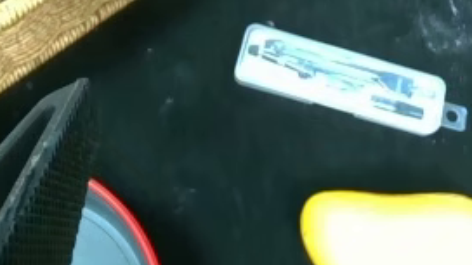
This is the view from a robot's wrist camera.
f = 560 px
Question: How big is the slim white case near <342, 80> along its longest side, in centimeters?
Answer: 14.5 centimeters.

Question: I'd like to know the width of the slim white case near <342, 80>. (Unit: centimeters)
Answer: 3.7 centimeters.

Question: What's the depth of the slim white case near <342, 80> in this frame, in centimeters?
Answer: 33.2 centimeters.

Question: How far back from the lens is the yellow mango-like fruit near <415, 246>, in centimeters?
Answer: 27.7 centimeters.

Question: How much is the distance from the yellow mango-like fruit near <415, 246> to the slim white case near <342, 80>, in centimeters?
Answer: 10.5 centimeters.

